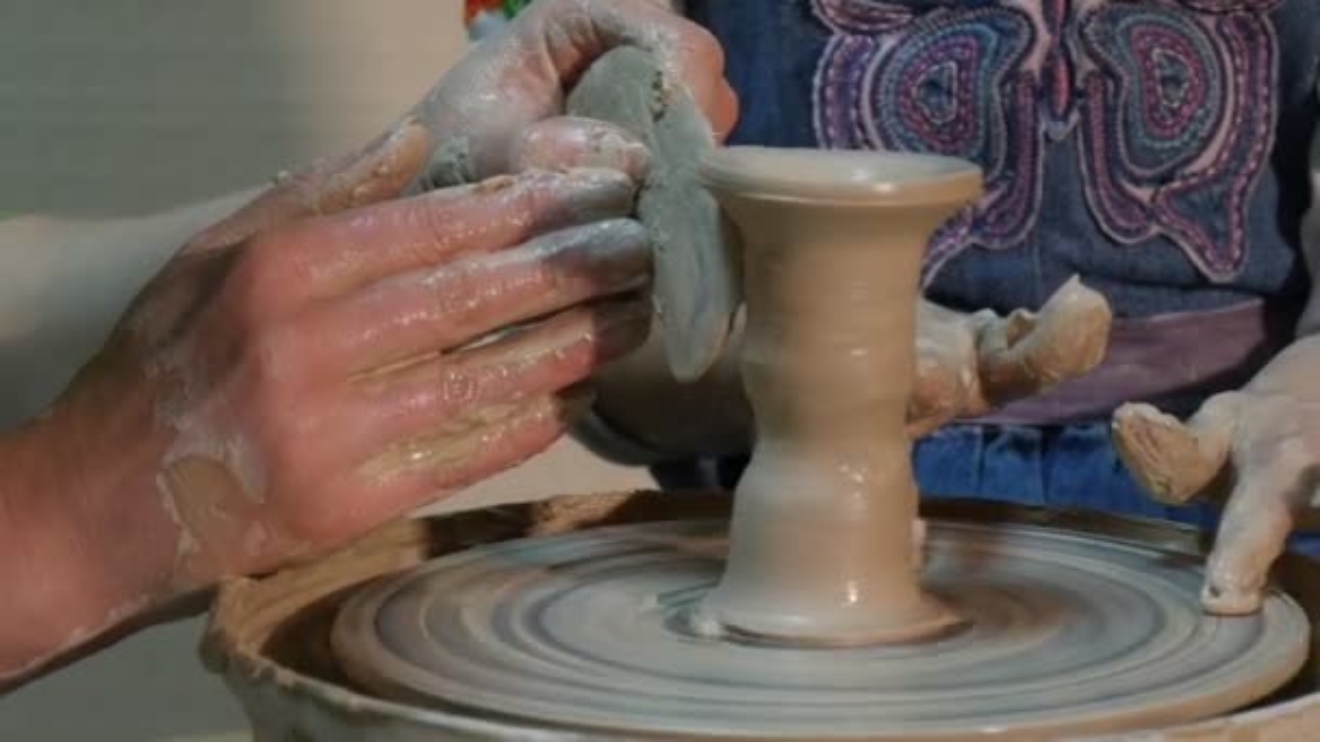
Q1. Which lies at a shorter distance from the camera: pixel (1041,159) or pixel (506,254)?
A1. pixel (506,254)

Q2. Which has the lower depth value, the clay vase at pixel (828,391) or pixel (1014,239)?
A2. the clay vase at pixel (828,391)

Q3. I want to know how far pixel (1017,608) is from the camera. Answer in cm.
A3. 83.3 centimeters

